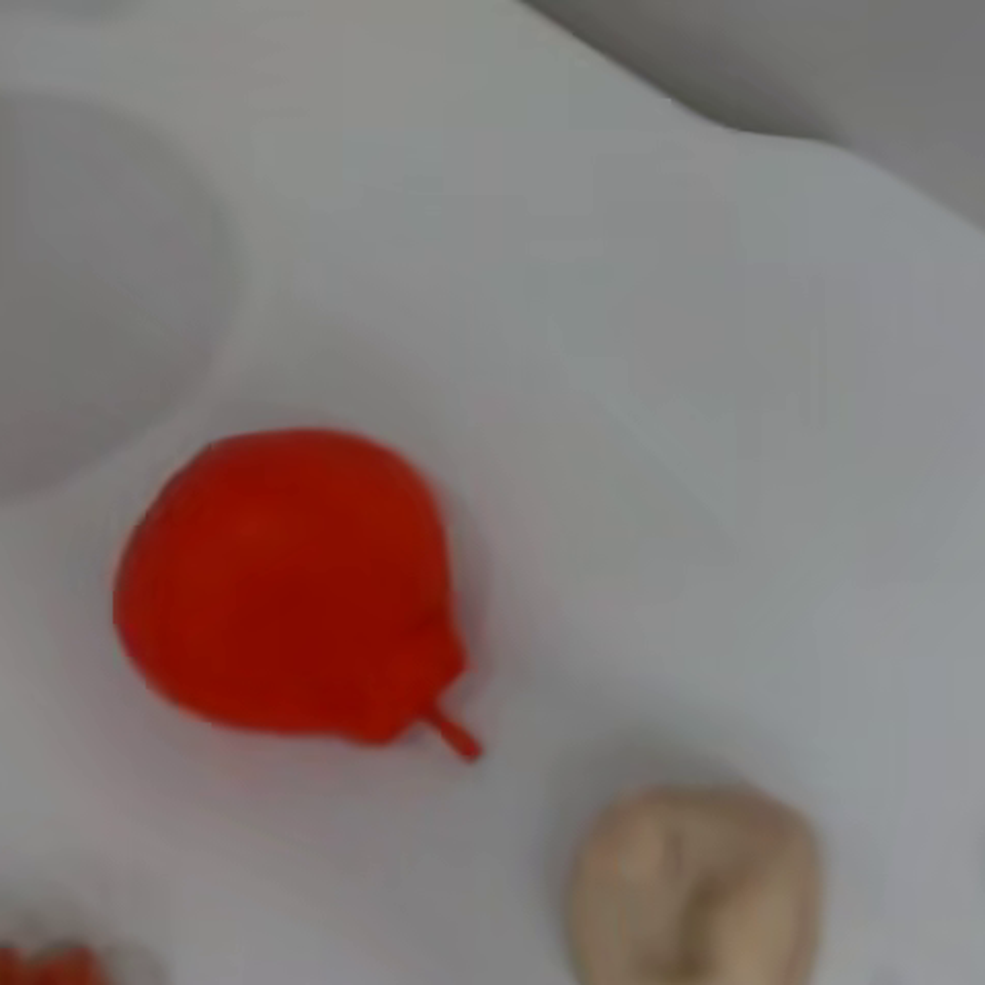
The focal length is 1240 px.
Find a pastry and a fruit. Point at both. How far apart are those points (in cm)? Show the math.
Pastry: at (692, 889), depth ≈ 31.4 cm
Fruit: at (288, 581), depth ≈ 32.4 cm
Gap in the image plane ≈ 13.0 cm
Depth gap = 32.4 - 31.4 = 1.0 cm
Straight-line distance = √(gap in the image plane² + depth gap²) = √(13.0² + 1.0²) = 13.0 cm
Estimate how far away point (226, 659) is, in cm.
32.2
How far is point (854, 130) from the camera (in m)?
0.432
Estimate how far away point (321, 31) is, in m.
0.447
